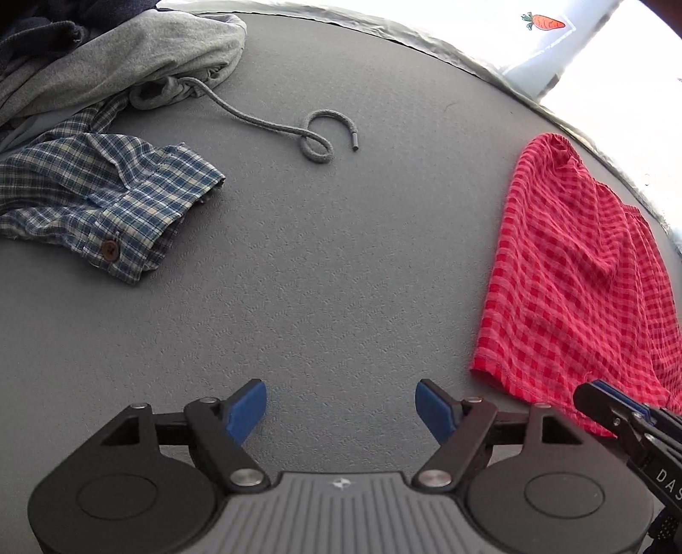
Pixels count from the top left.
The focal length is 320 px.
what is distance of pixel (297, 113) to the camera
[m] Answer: approximately 0.246m
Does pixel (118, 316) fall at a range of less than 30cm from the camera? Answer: yes
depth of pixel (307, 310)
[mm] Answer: approximately 187mm
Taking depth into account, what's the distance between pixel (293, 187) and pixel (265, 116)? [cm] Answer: approximately 9.1cm
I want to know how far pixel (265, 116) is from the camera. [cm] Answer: approximately 23.7cm
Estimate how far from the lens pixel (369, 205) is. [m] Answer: approximately 0.225m
